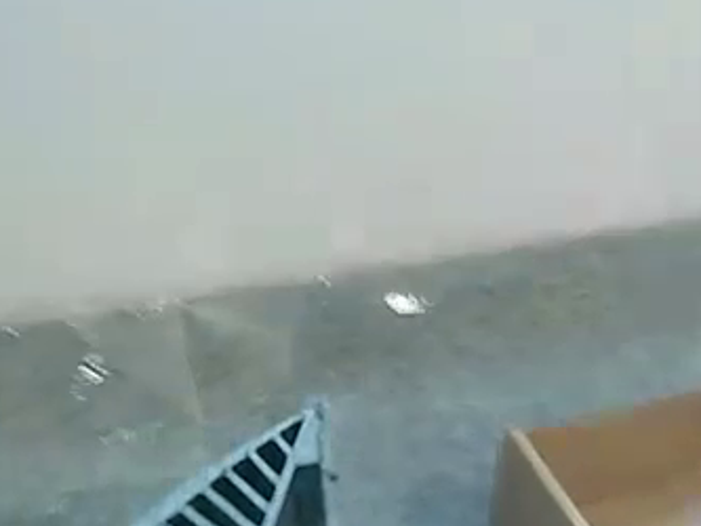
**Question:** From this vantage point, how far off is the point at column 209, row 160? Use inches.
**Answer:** 19.4 in

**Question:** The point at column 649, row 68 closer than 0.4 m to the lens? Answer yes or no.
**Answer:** no

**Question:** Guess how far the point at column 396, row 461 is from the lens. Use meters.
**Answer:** 0.424 m

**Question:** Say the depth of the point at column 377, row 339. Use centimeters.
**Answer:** 50.3 cm

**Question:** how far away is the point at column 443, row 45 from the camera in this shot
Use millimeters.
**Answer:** 505 mm

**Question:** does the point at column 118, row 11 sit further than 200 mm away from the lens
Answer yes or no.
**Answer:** yes

